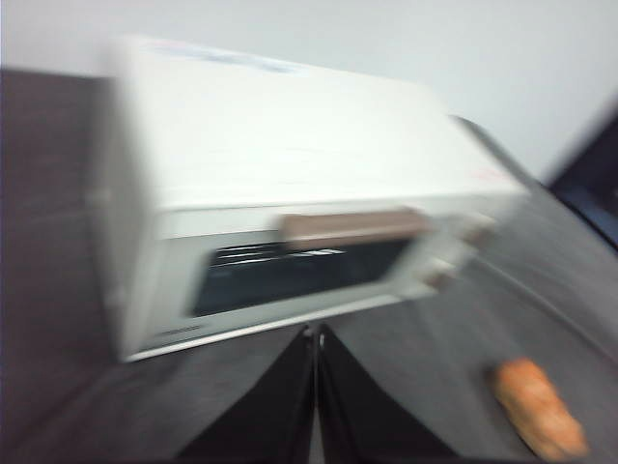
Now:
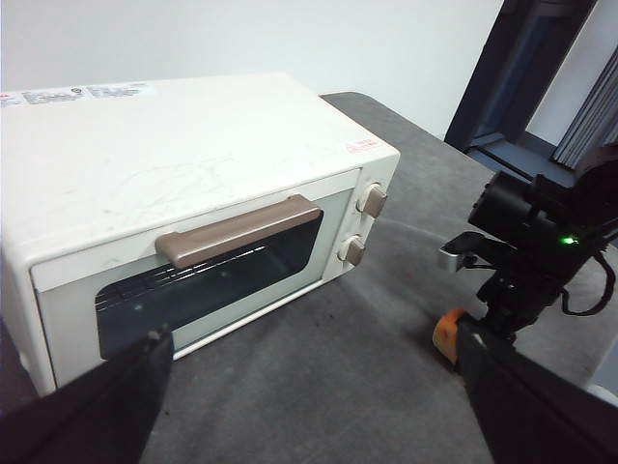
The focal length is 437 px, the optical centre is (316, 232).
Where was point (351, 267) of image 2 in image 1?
[430, 292]
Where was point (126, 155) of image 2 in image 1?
[266, 128]
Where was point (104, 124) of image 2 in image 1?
[251, 93]
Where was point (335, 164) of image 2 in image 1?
[456, 188]
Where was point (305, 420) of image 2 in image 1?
hidden
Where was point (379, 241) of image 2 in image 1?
[459, 273]
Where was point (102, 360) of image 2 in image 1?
[190, 312]
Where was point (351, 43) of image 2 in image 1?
[478, 66]
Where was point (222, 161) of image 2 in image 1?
[350, 157]
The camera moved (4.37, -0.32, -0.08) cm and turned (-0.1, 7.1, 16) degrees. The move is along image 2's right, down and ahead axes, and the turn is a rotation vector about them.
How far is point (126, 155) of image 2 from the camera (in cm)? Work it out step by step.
Same point in image 1: (266, 128)
Lens distortion: small
Without the rotation = (266, 128) rotated by (0.1, -7.1, -16) degrees = (183, 150)
Shift in x = 183 − 126 = 57 px
Pixels from centre = 183 − 316 = -133 px
Depth = (focal length × move right − pixels from centre × move ahead) / shift = (437 × 4.37 − (-133) × (-0.08)) / 57 = (1909.69 − 10.64) / 57 = 1899.05 / 57 = 33.3 cm
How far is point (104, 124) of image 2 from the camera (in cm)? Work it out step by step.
Same point in image 1: (251, 93)
Lens distortion: small
Without the rotation = (251, 93) rotated by (0.1, -7.1, -16) degrees = (157, 119)
Shift in x = 157 − 104 = 53 px
Pixels from centre = 157 − 316 = -159 px
Depth = (focal length × move right − pixels from centre × move ahead) / shift = (437 × 4.37 − (-159) × (-0.08)) / 53 = (1909.69 − 12.72) / 53 = 1896.97 / 53 = 35.8 cm
